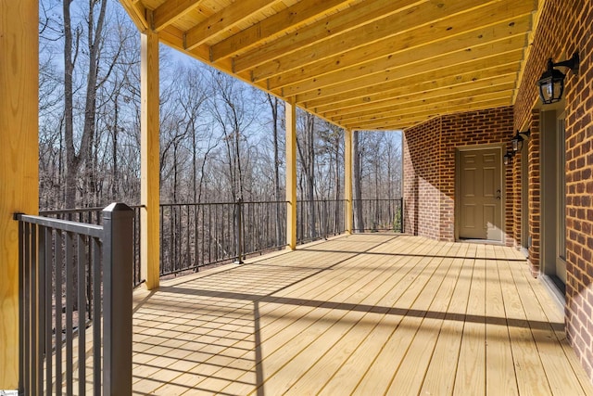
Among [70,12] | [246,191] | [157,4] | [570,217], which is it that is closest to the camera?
[570,217]

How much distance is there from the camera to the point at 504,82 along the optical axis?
4.67 metres

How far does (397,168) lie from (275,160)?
6.74m

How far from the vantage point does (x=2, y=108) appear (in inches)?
63.7

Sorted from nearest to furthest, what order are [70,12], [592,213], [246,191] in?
[592,213]
[70,12]
[246,191]

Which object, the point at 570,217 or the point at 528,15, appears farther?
the point at 528,15

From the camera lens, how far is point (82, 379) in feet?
3.40

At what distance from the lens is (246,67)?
422 centimetres

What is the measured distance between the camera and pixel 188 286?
3.36 meters

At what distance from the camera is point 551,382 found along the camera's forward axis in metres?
1.60

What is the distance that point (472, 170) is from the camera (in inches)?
255

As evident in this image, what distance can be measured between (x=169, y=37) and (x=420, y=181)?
19.2 ft

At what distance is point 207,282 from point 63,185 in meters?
6.17

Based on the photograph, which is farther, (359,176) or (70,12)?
(359,176)

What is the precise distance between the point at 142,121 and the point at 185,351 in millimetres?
2195

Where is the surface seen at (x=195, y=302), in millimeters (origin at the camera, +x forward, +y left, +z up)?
(2824, 855, -890)

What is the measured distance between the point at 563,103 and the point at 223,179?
11.5 meters

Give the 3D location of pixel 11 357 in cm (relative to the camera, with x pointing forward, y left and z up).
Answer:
(161, 138, -77)

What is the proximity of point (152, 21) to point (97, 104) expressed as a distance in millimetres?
7053

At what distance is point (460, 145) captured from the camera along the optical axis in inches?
254

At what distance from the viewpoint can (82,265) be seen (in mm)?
1088

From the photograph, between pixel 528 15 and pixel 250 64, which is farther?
pixel 250 64

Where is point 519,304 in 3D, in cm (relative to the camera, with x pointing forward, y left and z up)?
(275, -184, -88)
